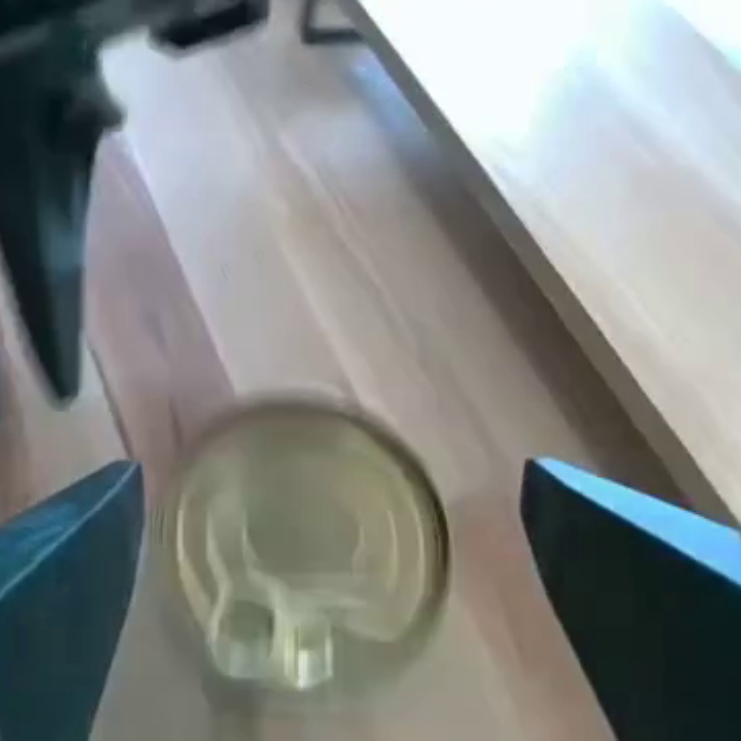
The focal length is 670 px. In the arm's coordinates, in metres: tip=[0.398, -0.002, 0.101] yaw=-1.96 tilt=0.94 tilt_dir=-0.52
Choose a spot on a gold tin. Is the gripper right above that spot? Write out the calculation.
Gold tin: at (301, 544)
Where the gripper would land: (261, 613)
Error right in the image ≈ 0.011 m
Error up in the image ≈ 0.020 m
Image right, in the arm's axes = (cos(yaw), sin(yaw)) = (cos(-1.96), sin(-1.96)) = (-0.379, -0.925)
Image up, in the arm's axes = (-sin(yaw), cos(yaw)) = (0.925, -0.379)
Move = error right * image right + error up * image up = 0.011 * (-0.379, -0.925) + 0.020 * (0.925, -0.379) = (0.014, -0.018) m
New position = tip + move = (0.398, -0.002) + (0.014, -0.018) = (0.412, -0.020) m
Length of the move = sqrt(0.014^2 + (-0.018)^2) = 0.023 m
Lined up (within 0.02 m)? 0.023 >= 0.02, so no
